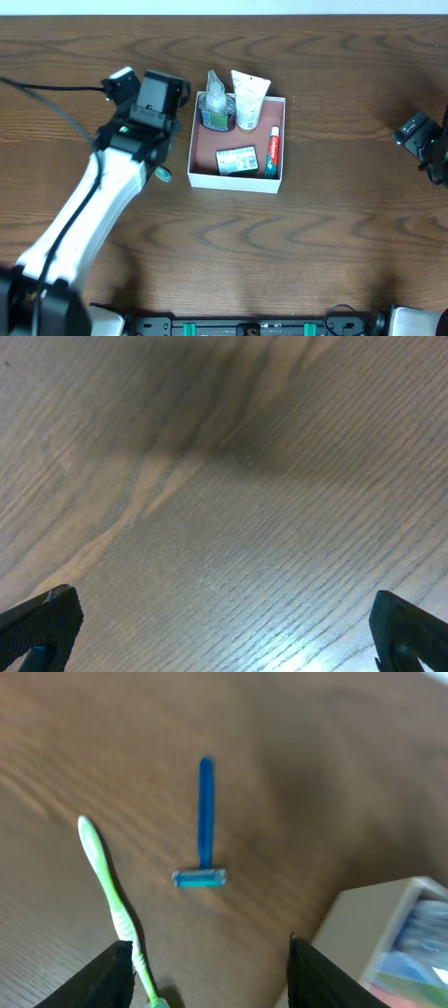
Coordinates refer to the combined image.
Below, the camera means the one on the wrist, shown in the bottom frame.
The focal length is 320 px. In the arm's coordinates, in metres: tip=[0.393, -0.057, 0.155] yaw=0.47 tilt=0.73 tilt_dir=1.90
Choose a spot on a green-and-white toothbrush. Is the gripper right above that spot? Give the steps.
Green-and-white toothbrush: at (112, 902)
Spot straight below the gripper: (176, 940)
Offset right in the picture ≈ -0.050 m
Offset up in the picture ≈ 0.028 m
Picture right, in the arm's axes = (cos(yaw), sin(yaw)) = (cos(0.47), sin(0.47)) = (0.892, 0.453)
Picture up, in the arm's axes = (-sin(yaw), cos(yaw)) = (-0.453, 0.892)
Move = offset right × picture right + offset up × picture up = -0.050 × (0.892, 0.453) + 0.028 × (-0.453, 0.892) = (-0.057, 0.002) m
New position = tip + move = (0.393, -0.057) + (-0.057, 0.002) = (0.336, -0.055) m
Length of the move = √((-0.057)² + 0.002²) = 0.057 m
Lined up (within 0.02 m)? 0.057 ≥ 0.02, so no
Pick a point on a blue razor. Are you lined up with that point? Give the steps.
Blue razor: at (205, 815)
Spot straight below the gripper: (176, 940)
Offset right in the picture ≈ 0.022 m
Offset up in the picture ≈ 0.105 m
Picture right, in the arm's axes = (cos(yaw), sin(yaw)) = (cos(0.47), sin(0.47)) = (0.892, 0.453)
Picture up, in the arm's axes = (-sin(yaw), cos(yaw)) = (-0.453, 0.892)
Move = offset right × picture right + offset up × picture up = 0.022 × (0.892, 0.453) + 0.105 × (-0.453, 0.892) = (-0.028, 0.104) m
New position = tip + move = (0.393, -0.057) + (-0.028, 0.104) = (0.365, 0.047) m
Length of the move = √((-0.028)² + 0.104²) = 0.108 m
Lined up (within 0.02 m)? 0.108 ≥ 0.02, so no
